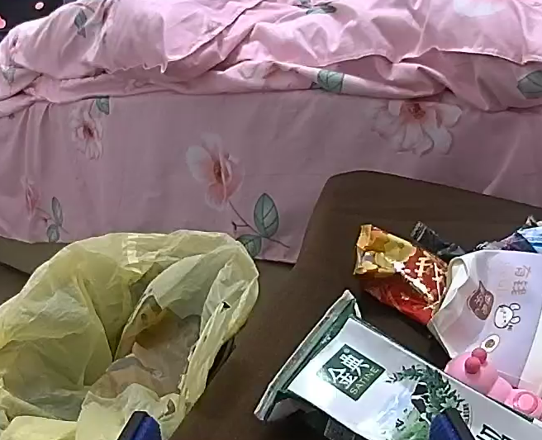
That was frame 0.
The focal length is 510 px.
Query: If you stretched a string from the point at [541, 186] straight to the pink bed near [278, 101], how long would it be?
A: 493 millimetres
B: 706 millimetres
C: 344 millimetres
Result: C: 344 millimetres
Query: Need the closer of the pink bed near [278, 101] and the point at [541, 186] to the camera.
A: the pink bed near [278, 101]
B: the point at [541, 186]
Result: B: the point at [541, 186]
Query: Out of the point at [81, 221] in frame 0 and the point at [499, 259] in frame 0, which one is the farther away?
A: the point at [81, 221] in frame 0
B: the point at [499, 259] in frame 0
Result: A: the point at [81, 221] in frame 0
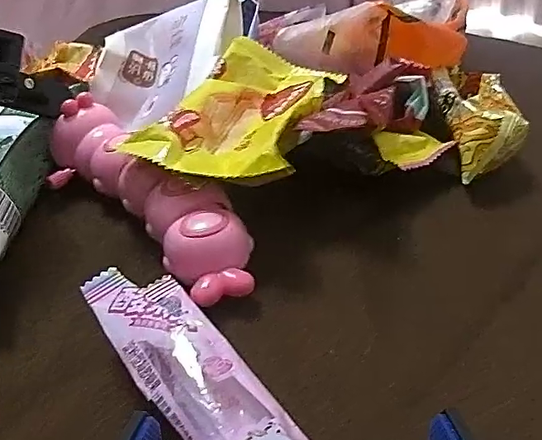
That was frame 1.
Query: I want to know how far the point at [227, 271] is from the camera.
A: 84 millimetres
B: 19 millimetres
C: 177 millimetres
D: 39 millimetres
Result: C: 177 millimetres
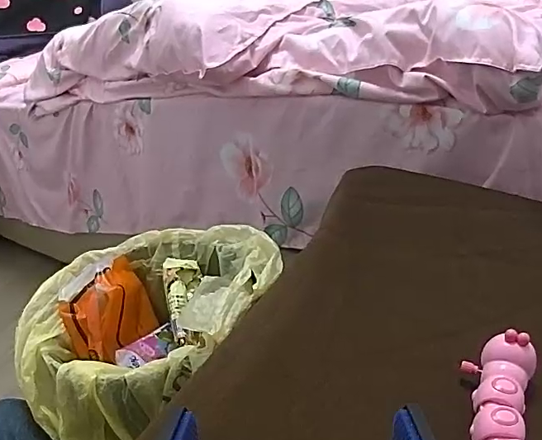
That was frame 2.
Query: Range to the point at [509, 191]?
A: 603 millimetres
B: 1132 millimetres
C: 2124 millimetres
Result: A: 603 millimetres
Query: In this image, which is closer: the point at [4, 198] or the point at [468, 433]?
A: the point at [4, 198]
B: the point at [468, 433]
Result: B: the point at [468, 433]
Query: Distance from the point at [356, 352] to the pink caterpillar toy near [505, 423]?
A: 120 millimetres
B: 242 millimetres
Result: A: 120 millimetres
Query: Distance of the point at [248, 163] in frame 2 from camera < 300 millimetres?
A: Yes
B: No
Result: B: No
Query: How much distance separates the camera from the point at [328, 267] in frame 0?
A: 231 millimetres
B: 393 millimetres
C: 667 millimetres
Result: B: 393 millimetres
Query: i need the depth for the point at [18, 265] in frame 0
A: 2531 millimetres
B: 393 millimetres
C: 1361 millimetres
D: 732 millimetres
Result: C: 1361 millimetres
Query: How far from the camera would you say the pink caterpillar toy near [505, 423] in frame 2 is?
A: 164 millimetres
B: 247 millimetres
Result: B: 247 millimetres
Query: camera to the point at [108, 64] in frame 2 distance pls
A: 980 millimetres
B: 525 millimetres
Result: A: 980 millimetres
